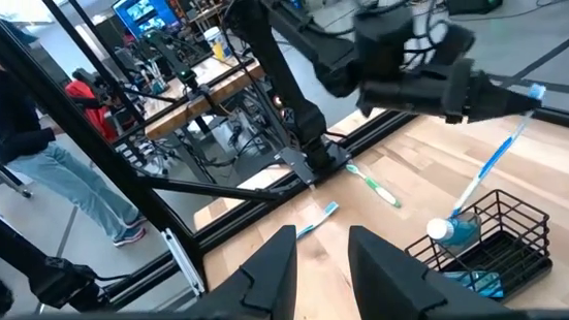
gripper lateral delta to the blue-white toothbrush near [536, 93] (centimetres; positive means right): 27
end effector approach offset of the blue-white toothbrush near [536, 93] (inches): 12
